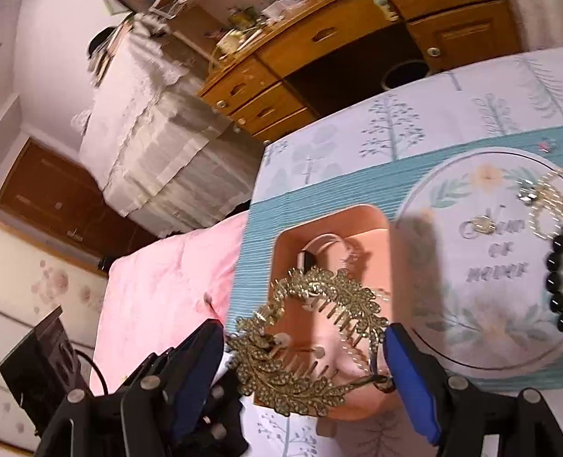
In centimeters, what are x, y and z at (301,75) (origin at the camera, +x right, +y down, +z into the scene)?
(7.1, -62.4, 100.7)

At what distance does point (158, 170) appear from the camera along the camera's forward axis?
144.3 centimetres

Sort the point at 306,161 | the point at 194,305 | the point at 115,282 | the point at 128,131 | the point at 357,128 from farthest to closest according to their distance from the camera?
the point at 115,282 > the point at 128,131 > the point at 194,305 > the point at 306,161 > the point at 357,128

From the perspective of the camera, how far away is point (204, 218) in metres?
1.814

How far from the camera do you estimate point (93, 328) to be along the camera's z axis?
2087 mm

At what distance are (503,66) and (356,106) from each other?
8.91 inches

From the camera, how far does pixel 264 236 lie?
0.390 m

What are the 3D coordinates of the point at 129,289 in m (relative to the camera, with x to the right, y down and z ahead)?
(-0.767, 0.285, 1.219)

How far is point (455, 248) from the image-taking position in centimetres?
20.0

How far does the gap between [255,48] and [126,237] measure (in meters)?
2.932

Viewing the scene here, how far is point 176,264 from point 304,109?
75.6cm

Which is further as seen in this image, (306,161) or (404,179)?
(306,161)

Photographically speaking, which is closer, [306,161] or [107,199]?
[306,161]

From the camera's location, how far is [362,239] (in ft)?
0.883

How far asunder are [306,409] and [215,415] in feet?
0.160

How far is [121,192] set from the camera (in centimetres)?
181.8

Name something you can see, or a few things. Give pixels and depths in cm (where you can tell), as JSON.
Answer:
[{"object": "small ring", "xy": [484, 224]}, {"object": "gold chain", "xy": [561, 199]}, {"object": "gold leaf hair comb", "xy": [311, 340]}, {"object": "round white mat", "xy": [484, 286], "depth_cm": 16.9}]

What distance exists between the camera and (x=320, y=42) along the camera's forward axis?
75.4 cm
